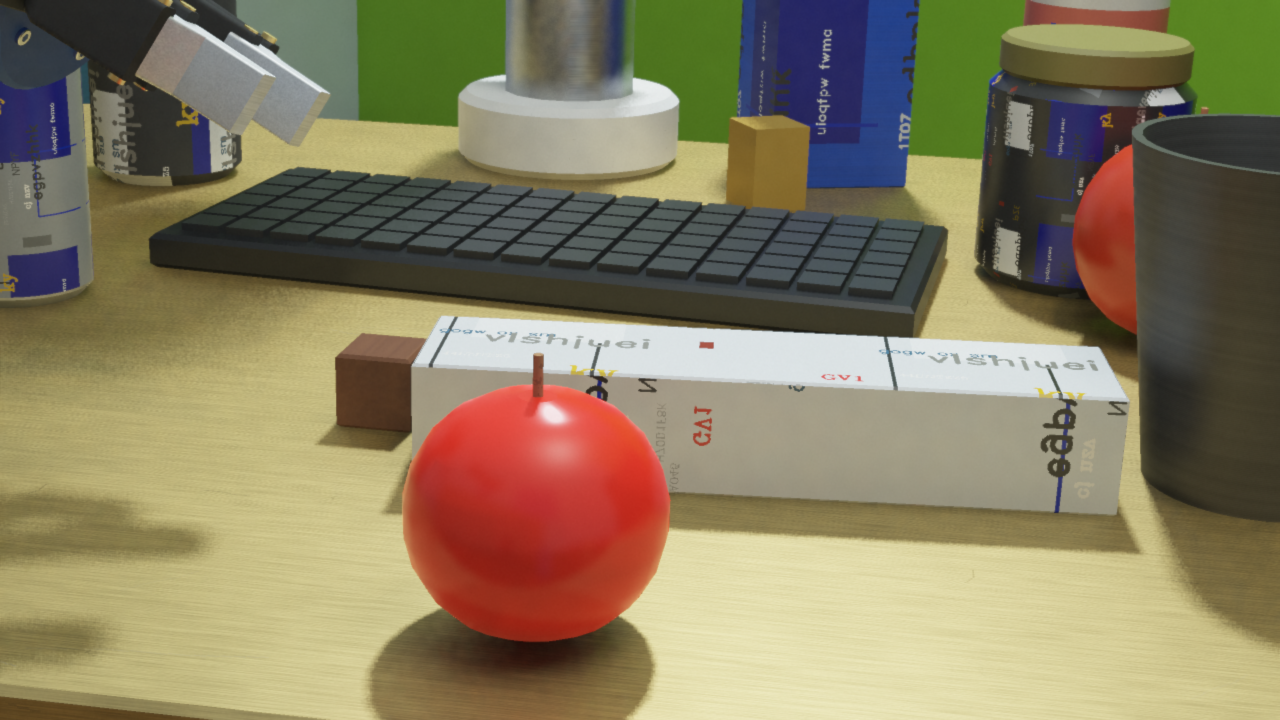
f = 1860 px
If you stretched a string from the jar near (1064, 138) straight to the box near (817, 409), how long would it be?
24.5 centimeters
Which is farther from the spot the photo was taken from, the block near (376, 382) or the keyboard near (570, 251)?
The keyboard
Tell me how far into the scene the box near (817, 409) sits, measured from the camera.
52.0 centimeters
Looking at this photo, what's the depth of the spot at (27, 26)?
50.0 centimeters
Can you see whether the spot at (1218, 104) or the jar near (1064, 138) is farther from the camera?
The spot at (1218, 104)
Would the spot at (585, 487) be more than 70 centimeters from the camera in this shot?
No
